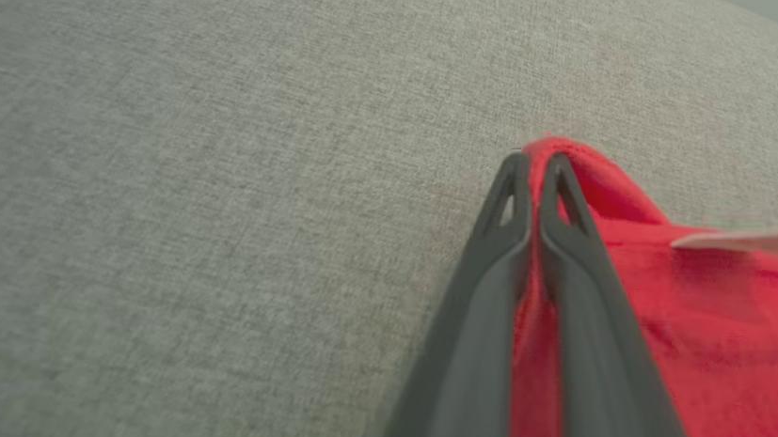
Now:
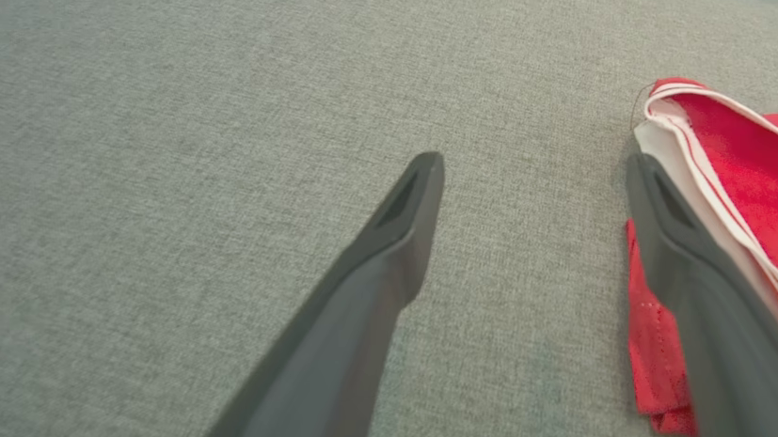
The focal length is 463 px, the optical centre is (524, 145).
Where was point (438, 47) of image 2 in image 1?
[277, 153]
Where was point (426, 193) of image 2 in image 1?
moved
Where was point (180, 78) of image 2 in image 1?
out of view
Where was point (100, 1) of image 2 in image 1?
out of view
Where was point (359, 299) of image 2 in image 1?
moved
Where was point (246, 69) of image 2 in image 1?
out of view
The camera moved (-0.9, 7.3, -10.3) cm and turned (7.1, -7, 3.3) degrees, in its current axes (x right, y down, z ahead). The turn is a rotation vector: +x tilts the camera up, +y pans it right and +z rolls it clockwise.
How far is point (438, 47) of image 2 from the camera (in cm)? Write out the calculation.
In image 1: (277, 153)
Lens distortion: small
Without the rotation = (277, 153) rotated by (-7.1, 7, -3.3) degrees = (346, 221)
Disparity in y = 221 - 47 = 174 px
Pixels from centre = 221 - 145 = 76 px
Depth = (focal length * move down - pixels from centre * move ahead) / disparity = (463 * 7.3 - 76 * (-10.3)) / 174 = (3379.9 - (-782.8)) / 174 = 4162.7 / 174 = 23.9 cm
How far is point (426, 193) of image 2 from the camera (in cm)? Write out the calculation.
In image 1: it moved, so can't triangulate
Depth ≈ 9.6 cm
